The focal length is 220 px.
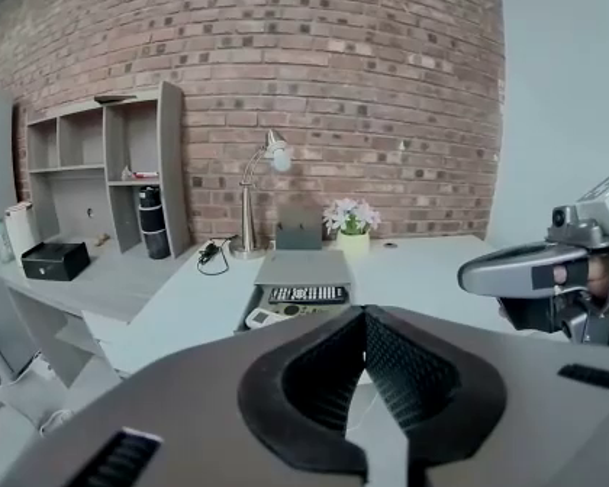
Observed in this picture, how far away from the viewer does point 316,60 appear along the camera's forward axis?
0.627 m

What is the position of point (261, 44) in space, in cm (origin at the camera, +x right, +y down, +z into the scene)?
(-20.0, -70.3, 61.3)

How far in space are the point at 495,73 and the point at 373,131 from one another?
703 mm

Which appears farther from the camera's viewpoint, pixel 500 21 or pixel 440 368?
pixel 500 21

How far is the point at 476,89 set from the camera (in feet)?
1.978

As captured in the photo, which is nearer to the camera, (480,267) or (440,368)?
(440,368)

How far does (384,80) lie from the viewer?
2.094 ft

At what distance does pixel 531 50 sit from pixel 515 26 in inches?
7.04

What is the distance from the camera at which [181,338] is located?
1.464 feet

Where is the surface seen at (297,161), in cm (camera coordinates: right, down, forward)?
(-3.2, -30.2, 78.5)

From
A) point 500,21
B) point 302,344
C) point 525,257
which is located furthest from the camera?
point 500,21

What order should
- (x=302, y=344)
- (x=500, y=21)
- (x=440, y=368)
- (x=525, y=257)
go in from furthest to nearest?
(x=500, y=21), (x=525, y=257), (x=302, y=344), (x=440, y=368)

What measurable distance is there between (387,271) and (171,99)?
93.9 cm

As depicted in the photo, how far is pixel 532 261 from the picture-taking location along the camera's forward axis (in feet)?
0.361

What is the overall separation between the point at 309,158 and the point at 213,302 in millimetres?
564

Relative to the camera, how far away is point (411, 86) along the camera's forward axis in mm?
637

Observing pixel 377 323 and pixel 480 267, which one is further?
pixel 480 267

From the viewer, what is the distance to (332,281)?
1.819 ft

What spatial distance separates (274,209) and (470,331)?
0.835 meters

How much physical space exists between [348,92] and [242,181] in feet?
1.644

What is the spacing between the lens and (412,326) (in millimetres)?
79

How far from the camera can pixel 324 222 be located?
81.9 centimetres

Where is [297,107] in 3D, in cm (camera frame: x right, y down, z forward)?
(-4.3, -48.3, 70.5)
